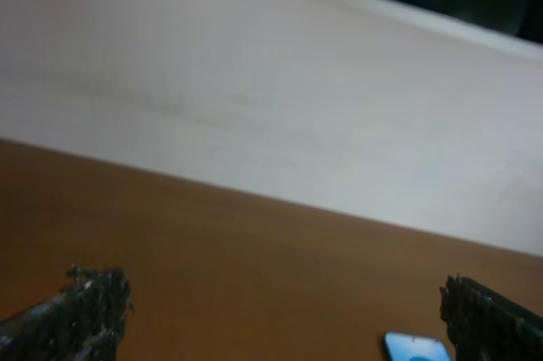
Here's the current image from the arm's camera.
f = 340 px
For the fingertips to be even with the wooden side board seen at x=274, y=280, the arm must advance 26.6 centimeters.
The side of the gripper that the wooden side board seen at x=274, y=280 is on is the left.
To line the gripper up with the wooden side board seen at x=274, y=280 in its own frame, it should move 2.4 centimeters left and 25.0 centimeters down.
